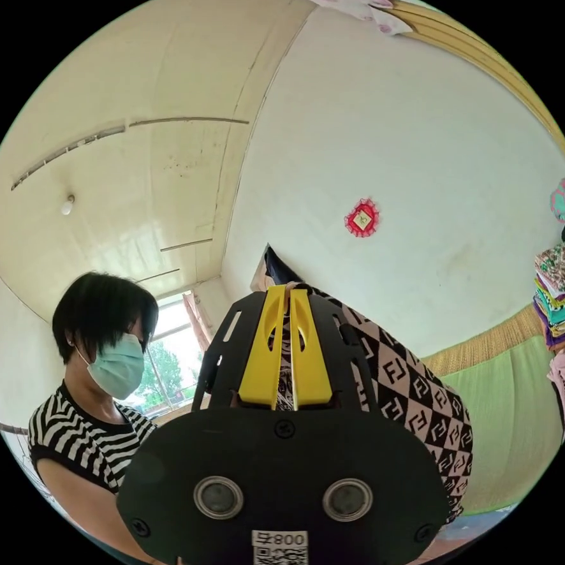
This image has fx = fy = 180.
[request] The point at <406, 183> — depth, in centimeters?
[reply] 107.6 centimeters
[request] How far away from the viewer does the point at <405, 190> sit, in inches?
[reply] 43.4 inches
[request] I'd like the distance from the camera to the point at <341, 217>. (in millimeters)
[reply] 1640 millimeters
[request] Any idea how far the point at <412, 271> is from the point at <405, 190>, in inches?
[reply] 26.1 inches
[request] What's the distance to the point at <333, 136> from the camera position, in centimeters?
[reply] 136.5 centimeters
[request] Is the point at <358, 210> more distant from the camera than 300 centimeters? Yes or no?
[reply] No
